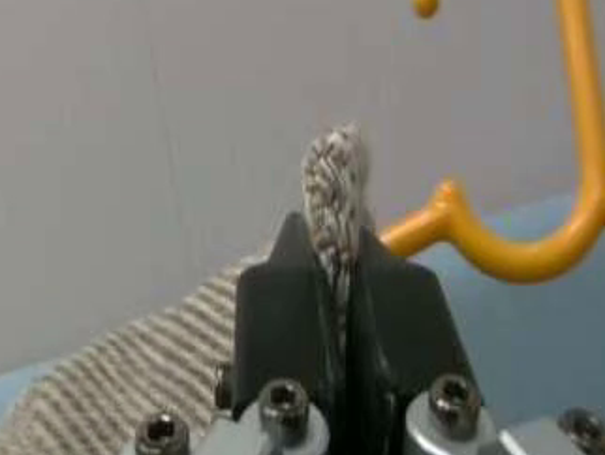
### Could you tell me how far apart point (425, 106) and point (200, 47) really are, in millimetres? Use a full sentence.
The distance of point (425, 106) from point (200, 47) is about 295 mm.

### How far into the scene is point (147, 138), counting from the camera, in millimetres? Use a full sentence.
The distance from the camera to point (147, 138) is 760 mm.

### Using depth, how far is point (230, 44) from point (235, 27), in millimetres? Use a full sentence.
The estimated distance from point (235, 27) to point (230, 44) is 17 mm.

